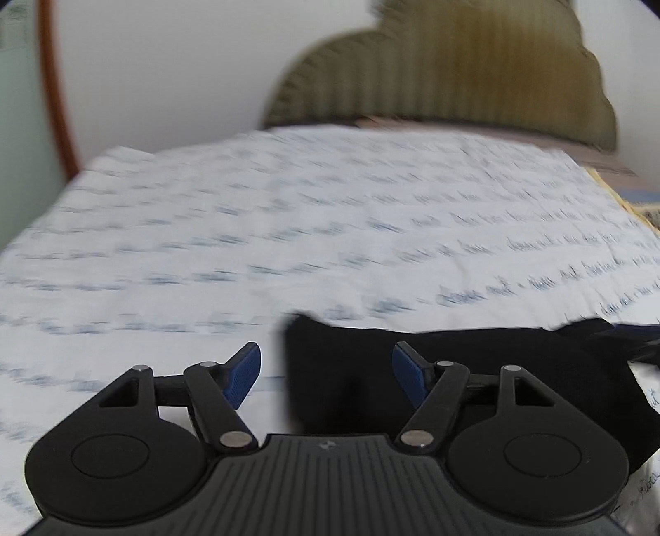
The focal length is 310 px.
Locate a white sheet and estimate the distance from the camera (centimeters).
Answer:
[289, 231], 37.2 centimeters

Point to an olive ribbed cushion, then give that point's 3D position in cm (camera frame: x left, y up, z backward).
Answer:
(453,79), at (-45.4, 71.6, -90.9)

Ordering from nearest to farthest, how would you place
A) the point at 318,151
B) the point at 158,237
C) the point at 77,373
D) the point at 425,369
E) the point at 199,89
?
the point at 425,369 < the point at 77,373 < the point at 158,237 < the point at 318,151 < the point at 199,89

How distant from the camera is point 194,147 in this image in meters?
0.611

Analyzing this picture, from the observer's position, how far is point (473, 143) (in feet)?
2.069

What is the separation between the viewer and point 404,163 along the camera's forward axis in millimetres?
531

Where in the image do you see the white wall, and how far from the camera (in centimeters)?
(173, 70), 75.0 centimeters

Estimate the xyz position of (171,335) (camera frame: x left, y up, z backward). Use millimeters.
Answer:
(144, -57, -251)

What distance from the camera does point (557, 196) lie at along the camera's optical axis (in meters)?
0.474

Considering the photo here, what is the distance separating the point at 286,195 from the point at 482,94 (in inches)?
40.61

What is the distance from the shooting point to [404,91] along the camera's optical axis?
0.929 m

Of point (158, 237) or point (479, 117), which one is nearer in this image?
point (158, 237)

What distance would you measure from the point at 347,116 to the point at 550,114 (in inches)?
39.25

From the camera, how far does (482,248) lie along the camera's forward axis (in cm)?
34.1

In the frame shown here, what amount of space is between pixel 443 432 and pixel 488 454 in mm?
13

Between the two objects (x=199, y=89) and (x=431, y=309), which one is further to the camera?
(x=199, y=89)

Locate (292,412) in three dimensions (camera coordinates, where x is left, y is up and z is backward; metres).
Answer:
(0.026, -0.097, -0.200)

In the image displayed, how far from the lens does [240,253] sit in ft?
1.122

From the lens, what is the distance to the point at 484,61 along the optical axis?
861 millimetres

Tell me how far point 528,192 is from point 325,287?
1.441 feet
